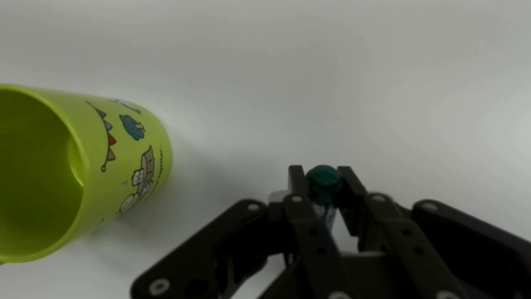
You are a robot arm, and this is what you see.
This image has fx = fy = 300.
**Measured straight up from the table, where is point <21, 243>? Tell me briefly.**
It's 8.3 cm up.

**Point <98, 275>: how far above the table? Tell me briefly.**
It's 0.0 cm up.

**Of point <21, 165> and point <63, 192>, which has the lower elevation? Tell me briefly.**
It's point <63, 192>.

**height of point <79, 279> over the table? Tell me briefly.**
Its height is 0.0 cm.

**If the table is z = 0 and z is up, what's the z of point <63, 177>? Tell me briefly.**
Its height is 2.2 cm.

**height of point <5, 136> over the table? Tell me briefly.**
It's 6.2 cm up.

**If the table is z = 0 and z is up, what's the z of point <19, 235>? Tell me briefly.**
Its height is 7.7 cm.

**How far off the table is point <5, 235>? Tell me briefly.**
It's 8.1 cm up.

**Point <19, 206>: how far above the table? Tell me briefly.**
It's 6.2 cm up.

